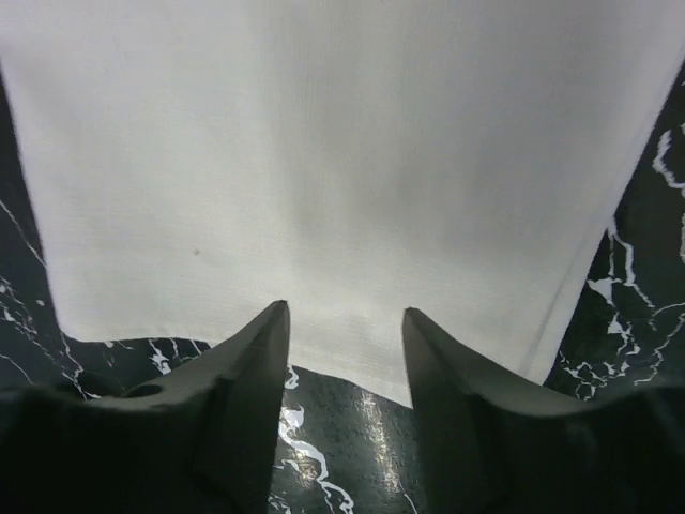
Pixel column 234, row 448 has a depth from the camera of 8.3cm.
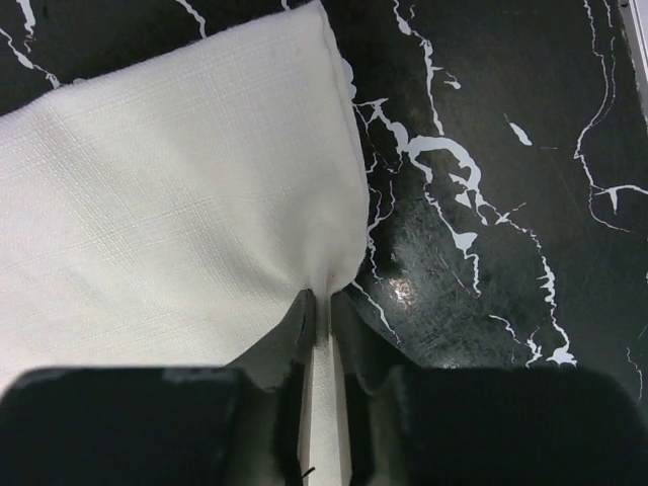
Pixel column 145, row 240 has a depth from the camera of 13.8cm.
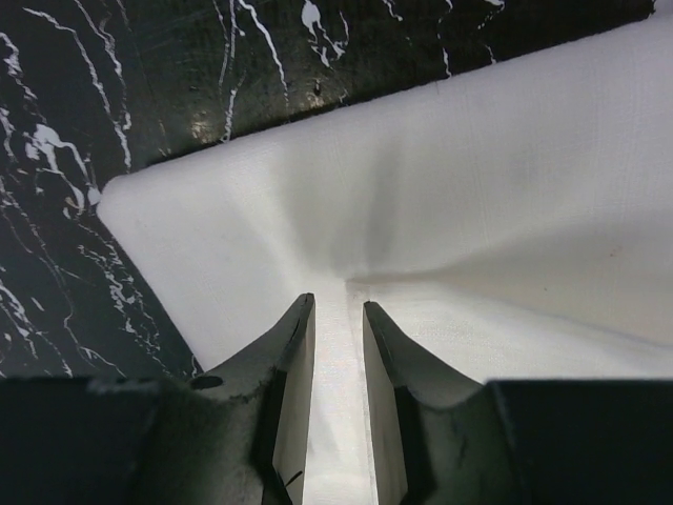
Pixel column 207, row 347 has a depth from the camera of 19.7cm.
